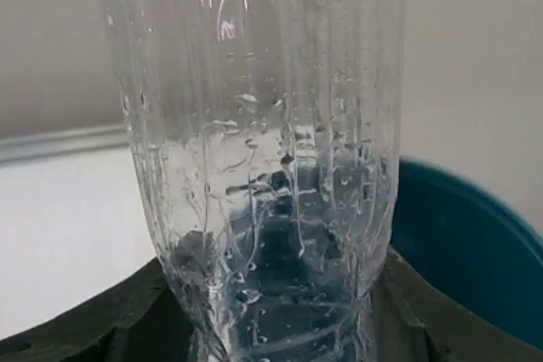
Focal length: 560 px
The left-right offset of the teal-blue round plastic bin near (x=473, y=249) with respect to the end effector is 13.1 centimeters to the right.
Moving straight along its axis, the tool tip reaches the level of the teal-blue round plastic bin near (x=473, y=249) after 15.0 centimeters.
